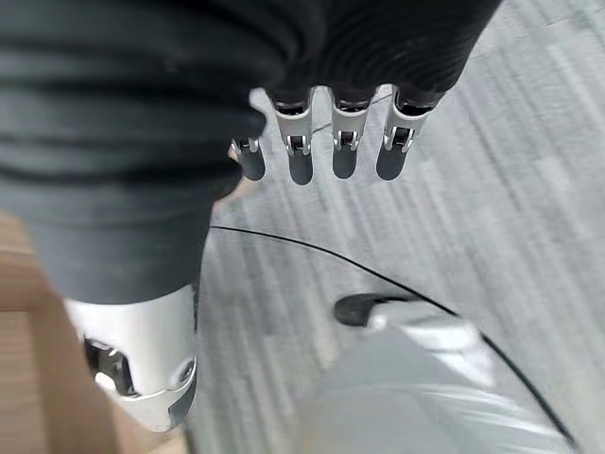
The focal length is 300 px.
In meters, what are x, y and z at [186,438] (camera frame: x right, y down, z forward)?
(-0.233, 0.454, 0.690)

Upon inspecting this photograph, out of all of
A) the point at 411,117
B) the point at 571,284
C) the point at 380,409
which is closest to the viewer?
the point at 411,117

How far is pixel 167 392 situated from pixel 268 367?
61.9 centimetres

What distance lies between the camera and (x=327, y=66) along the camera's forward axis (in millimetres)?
71

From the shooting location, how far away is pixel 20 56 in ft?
0.12

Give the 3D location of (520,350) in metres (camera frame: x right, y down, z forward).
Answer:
(0.411, 0.194, 0.530)

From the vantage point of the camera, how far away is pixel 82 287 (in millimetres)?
61

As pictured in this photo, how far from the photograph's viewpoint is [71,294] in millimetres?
63

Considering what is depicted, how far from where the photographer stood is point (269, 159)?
758mm

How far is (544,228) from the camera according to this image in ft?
1.81

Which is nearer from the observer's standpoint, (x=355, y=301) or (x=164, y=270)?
(x=164, y=270)

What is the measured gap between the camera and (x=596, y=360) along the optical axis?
49.5cm

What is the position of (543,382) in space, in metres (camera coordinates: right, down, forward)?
(0.438, 0.244, 0.512)

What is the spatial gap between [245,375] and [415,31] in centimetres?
71.4

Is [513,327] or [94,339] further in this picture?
[513,327]

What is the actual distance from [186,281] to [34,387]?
903 millimetres

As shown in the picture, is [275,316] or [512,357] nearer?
[512,357]

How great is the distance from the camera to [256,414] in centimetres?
65.0

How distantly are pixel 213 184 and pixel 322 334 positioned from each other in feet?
2.03

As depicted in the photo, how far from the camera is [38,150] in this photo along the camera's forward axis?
45 mm

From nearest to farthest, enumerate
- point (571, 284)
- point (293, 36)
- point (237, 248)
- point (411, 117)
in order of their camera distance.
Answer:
point (293, 36), point (411, 117), point (571, 284), point (237, 248)

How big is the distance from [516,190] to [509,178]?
27 mm

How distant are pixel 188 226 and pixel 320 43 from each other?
4.7 centimetres
